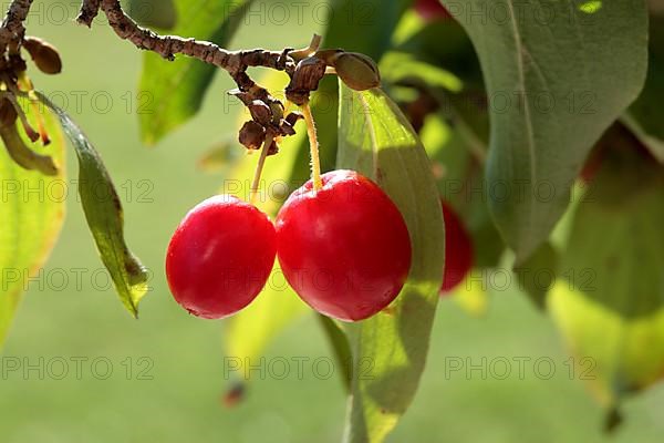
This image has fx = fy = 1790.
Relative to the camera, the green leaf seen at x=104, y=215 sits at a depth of 0.202 metres.
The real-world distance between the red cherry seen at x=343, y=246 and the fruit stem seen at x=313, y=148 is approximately 0.013 metres.
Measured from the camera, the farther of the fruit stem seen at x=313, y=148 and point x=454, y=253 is point x=454, y=253.
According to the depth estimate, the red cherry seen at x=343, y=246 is 0.197 metres from the camera.
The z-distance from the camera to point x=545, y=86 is 0.208 metres.
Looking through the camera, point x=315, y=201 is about 0.199 metres away.
